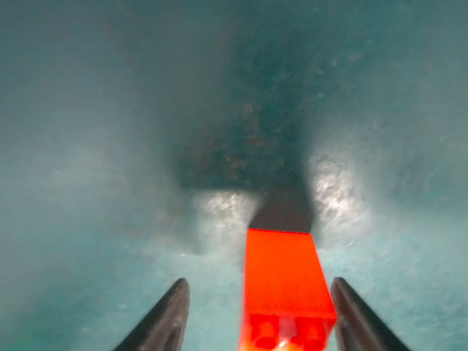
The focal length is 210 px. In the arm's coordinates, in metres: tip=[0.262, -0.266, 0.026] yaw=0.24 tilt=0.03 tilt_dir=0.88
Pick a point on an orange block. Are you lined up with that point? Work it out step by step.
Orange block: at (290, 316)
Spot straight below the gripper: (260, 295)
Error right in the image ~ 0.009 m
Error up in the image ~ 0.020 m (measured parallel to the ground, though from here the point appears below the landing spot)
Image right, in the arm's axes = (cos(yaw), sin(yaw)) = (cos(0.24), sin(0.24)) = (0.971, 0.238)
Image up, in the arm's axes = (-sin(yaw), cos(yaw)) = (-0.238, 0.971)
Move = error right * image right + error up * image up = 0.009 * (0.971, 0.238) + 0.020 * (-0.238, 0.971) = (0.004, 0.022) m
New position = tip + move = (0.262, -0.266) + (0.004, 0.022) = (0.266, -0.244) m
Length of the move = sqrt(0.004**2 + 0.022**2) = 0.022 m
Lined up (within 0.02 m)? 0.022 >= 0.02, so no
